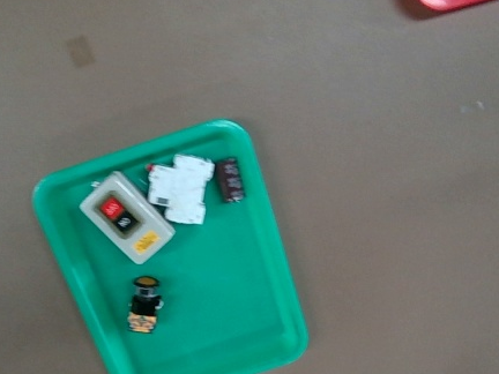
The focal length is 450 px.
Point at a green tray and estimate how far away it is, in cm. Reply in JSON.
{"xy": [230, 321], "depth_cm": 60.1}
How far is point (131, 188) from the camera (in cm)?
50.4
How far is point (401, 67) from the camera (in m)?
0.53
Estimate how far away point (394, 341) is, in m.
0.64
